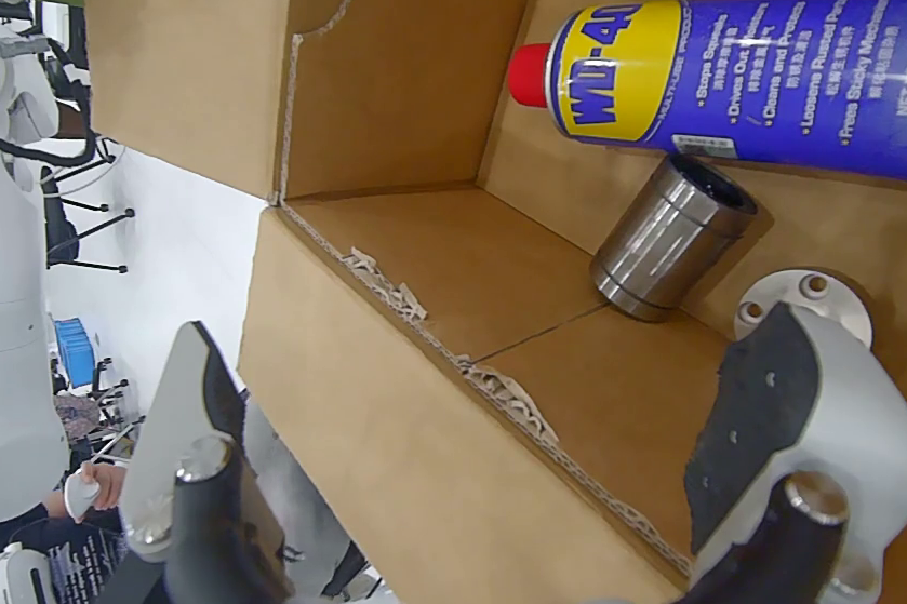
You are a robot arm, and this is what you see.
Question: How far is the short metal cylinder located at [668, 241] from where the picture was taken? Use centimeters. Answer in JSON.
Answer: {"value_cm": 24.3}

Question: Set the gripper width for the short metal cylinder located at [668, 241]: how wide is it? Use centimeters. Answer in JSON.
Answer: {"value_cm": 4.8}

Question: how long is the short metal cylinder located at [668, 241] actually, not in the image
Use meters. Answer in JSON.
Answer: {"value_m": 0.084}

